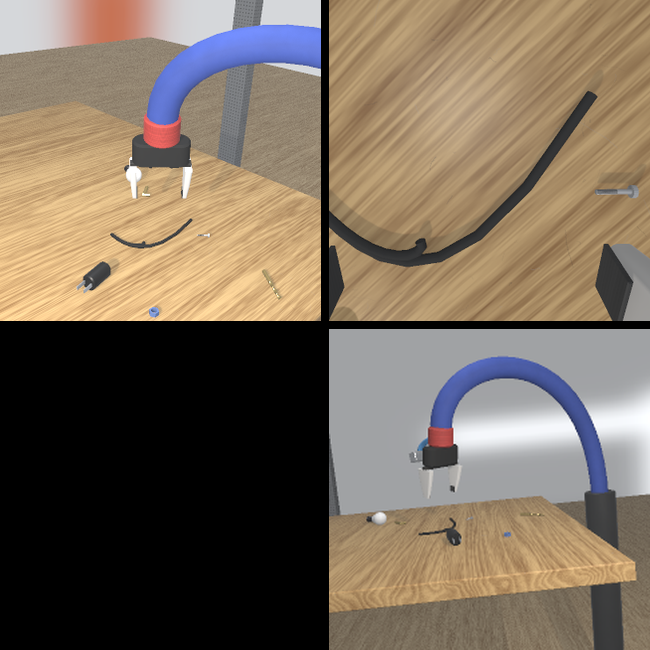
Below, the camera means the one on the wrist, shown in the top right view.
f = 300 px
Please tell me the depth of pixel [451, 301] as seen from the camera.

182 millimetres

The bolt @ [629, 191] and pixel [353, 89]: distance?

157 millimetres

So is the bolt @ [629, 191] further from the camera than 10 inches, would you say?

No

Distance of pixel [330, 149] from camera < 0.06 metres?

No

